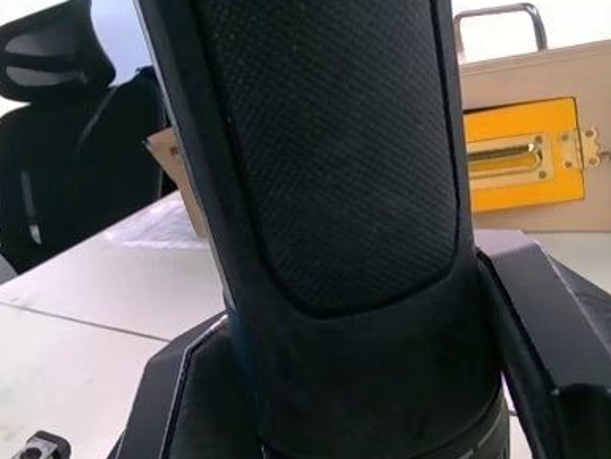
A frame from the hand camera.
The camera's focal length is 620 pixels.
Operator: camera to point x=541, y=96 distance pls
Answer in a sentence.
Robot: That's 16.3 in.
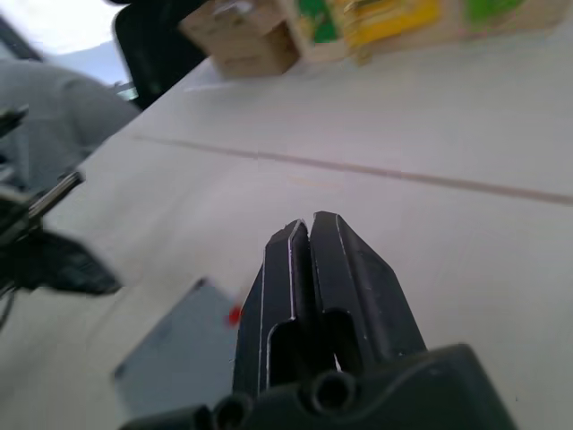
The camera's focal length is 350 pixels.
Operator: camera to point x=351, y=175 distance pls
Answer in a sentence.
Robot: That's 11.2 in.
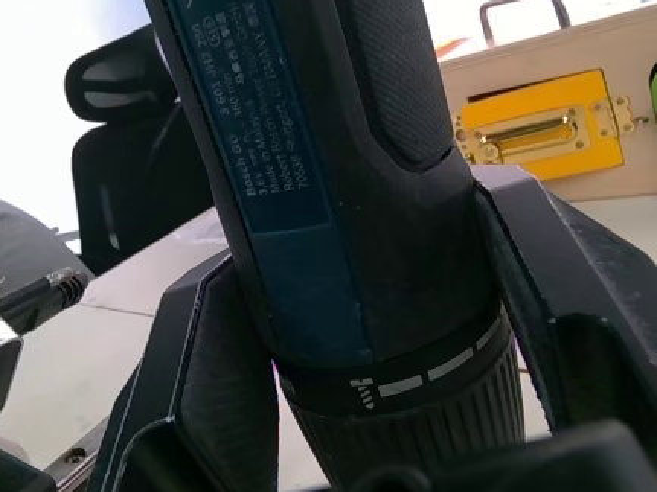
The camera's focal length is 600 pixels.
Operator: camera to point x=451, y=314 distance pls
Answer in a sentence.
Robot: That's 3.1 in.
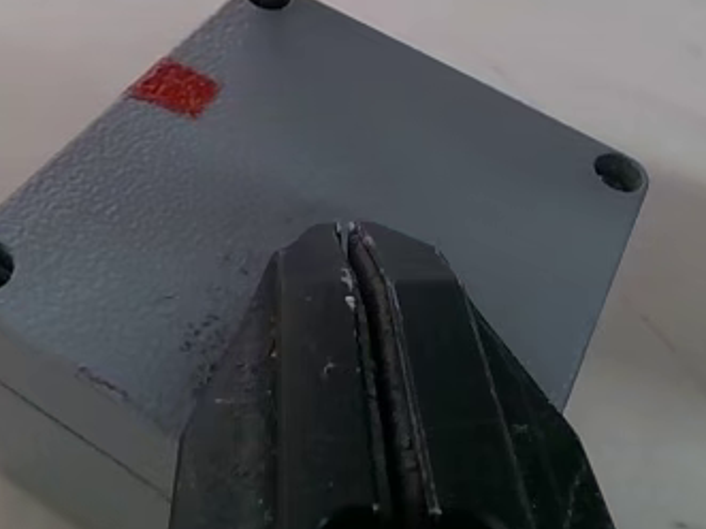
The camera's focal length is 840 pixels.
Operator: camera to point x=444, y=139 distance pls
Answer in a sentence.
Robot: That's 5.0 in.
